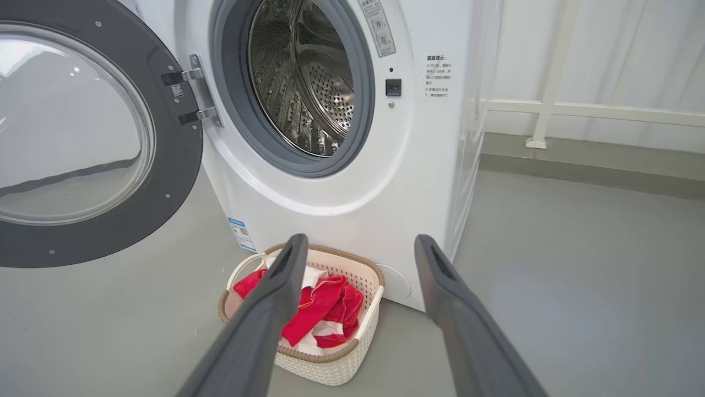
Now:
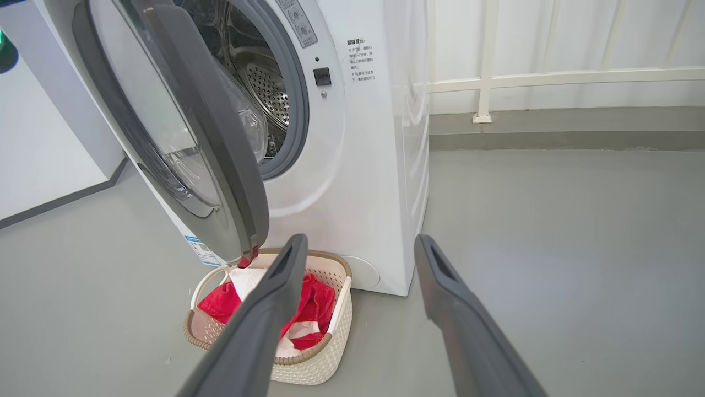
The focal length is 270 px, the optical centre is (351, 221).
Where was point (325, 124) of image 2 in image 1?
[386, 134]
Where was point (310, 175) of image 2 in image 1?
[360, 180]
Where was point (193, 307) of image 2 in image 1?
[228, 288]
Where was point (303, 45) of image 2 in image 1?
[380, 54]
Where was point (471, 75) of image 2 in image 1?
[532, 97]
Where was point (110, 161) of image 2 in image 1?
hidden
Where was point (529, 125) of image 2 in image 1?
[586, 157]
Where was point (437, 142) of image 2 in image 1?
[485, 161]
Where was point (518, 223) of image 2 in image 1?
[561, 259]
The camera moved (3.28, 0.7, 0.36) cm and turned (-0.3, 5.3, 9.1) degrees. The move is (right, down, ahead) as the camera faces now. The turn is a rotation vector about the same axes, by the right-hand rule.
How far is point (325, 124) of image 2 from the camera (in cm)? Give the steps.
Same point in image 1: (386, 134)
Lens distortion: small
Without the rotation = (386, 134) rotated by (0.3, -5.3, -9.1) degrees = (347, 130)
Disparity in x = 347 − 325 = 22 px
Pixels from centre = 347 − 351 = -4 px
Depth = (focal length × move right − pixels from centre × move ahead) ÷ disparity = (270 × 3.28 − (-4) × 0.36) ÷ 22 = (885.6 − (-1.44)) ÷ 22 = 887.04 ÷ 22 = 40.3 cm
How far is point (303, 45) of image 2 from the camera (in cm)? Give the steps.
Same point in image 1: (380, 54)
Lens distortion: small
Without the rotation = (380, 54) rotated by (0.3, -5.3, -9.1) degrees = (328, 52)
Disparity in x = 328 − 303 = 25 px
Pixels from centre = 328 − 351 = -23 px
Depth = (focal length × move right − pixels from centre × move ahead) ÷ disparity = (270 × 3.28 − (-23) × 0.36) ÷ 25 = (885.6 − (-8.28)) ÷ 25 = 893.88 ÷ 25 = 35.8 cm
